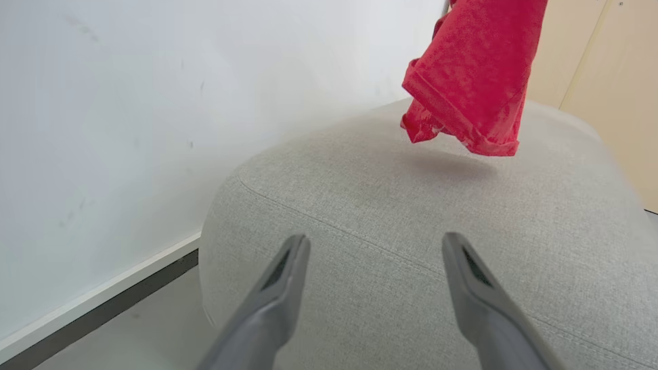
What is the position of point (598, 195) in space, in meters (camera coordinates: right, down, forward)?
(0.354, 0.011, 0.394)

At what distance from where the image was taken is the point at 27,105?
1.314 ft

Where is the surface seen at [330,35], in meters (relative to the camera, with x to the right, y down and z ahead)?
(0.007, -0.361, 0.838)

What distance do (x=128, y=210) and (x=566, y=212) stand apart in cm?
61.3

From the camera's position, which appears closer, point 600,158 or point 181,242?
point 600,158

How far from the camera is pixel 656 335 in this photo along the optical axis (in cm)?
22.5

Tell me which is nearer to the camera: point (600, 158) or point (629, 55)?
point (600, 158)

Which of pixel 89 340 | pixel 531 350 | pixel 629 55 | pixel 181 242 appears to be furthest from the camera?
pixel 629 55

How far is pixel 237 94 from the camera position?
0.656 m

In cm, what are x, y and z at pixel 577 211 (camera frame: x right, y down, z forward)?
(28.7, 2.9, 34.8)

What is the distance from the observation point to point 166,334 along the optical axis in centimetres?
55.2

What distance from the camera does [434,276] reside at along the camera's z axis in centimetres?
27.9

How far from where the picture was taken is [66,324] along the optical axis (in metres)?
0.501

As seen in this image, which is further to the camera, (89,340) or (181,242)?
(181,242)

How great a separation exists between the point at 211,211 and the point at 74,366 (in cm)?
34.1

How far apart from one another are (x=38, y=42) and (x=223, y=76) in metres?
0.262

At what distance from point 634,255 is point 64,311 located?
2.381 ft

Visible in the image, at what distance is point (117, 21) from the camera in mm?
453

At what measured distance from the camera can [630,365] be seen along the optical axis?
216 millimetres

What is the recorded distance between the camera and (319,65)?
33.18 inches

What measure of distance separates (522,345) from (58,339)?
2.128ft

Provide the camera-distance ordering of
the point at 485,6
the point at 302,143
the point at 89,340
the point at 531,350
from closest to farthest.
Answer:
the point at 531,350
the point at 485,6
the point at 302,143
the point at 89,340

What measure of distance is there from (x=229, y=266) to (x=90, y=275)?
292mm
